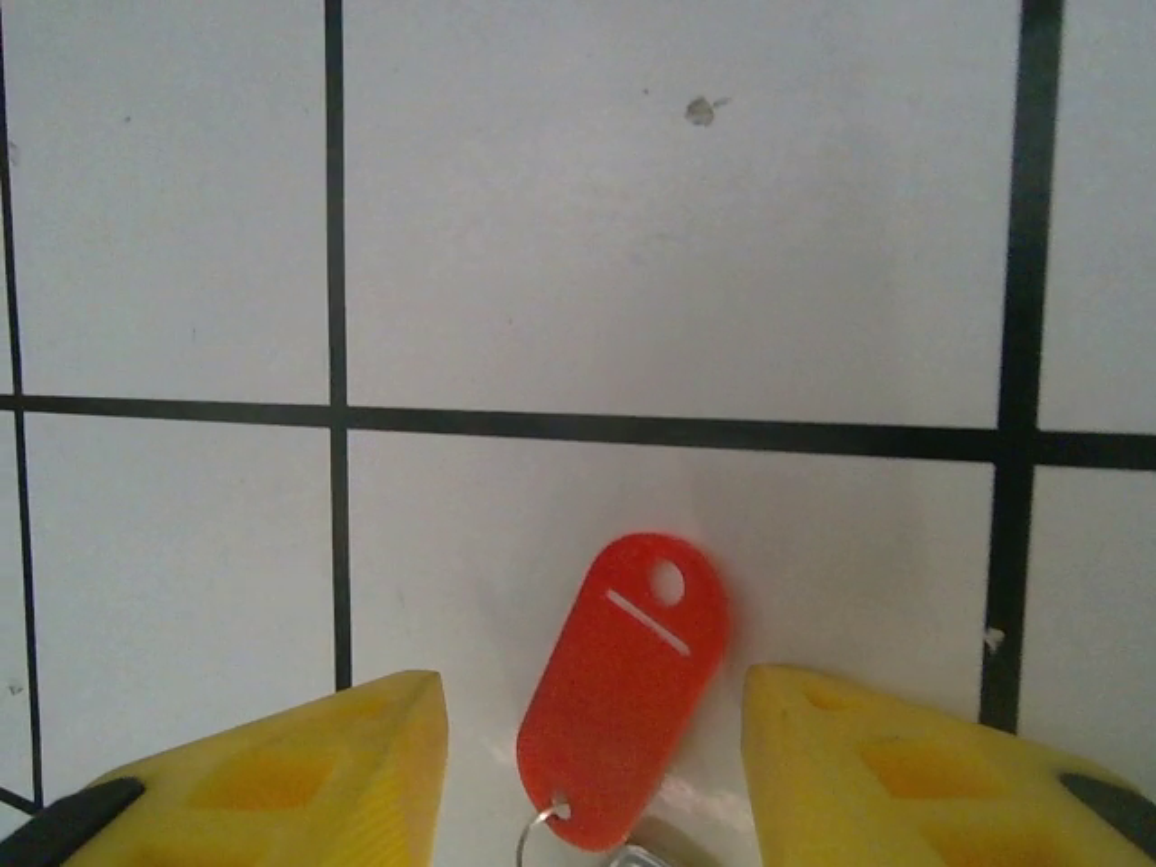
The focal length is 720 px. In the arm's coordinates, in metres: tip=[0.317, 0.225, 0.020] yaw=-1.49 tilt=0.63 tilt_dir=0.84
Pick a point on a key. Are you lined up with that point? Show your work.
Key: at (624, 687)
Spot straight below the gripper: (616, 685)
Error right in the picture ≈ 0.001 m
Error up in the picture ≈ 0.000 m
Picture right, in the arm's axes = (cos(yaw), sin(yaw)) = (cos(-1.49), sin(-1.49)) = (0.081, -0.997)
Picture up, in the arm's axes = (-sin(yaw), cos(yaw)) = (0.997, 0.081)
Move = error right · picture right + error up · picture up = 0.001 · (0.081, -0.997) + 0.000 · (0.997, 0.081) = (0.000, -0.001) m
Target = tip + move = (0.317, 0.225) + (0.000, -0.001) = (0.317, 0.224) m
Length of the move = √(0.000² + (-0.001)²) = 0.001 m
Lined up (within 0.02 m)? 0.001 < 0.02, so yes
